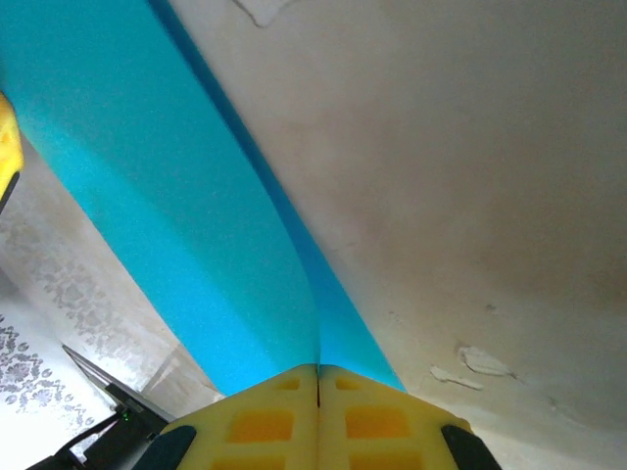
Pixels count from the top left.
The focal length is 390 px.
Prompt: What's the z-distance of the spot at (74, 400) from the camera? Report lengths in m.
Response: 0.666 m

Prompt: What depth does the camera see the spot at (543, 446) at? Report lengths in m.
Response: 0.075 m

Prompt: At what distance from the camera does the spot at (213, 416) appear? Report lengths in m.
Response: 0.067 m

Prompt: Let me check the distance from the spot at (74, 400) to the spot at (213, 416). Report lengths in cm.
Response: 76.3 cm

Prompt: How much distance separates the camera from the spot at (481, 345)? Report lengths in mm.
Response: 70 mm

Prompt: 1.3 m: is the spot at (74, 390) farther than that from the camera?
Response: no

